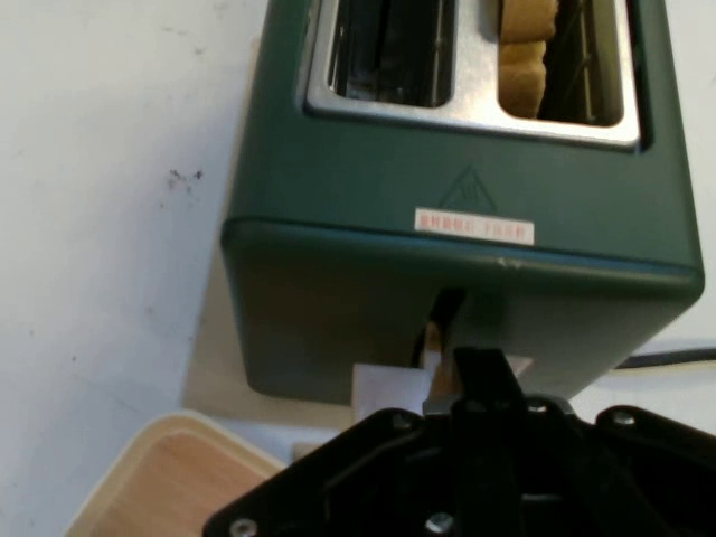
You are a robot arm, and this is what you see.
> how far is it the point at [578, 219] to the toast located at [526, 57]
About 54 millimetres
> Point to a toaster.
[449, 169]
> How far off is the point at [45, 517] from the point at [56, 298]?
About 99 millimetres
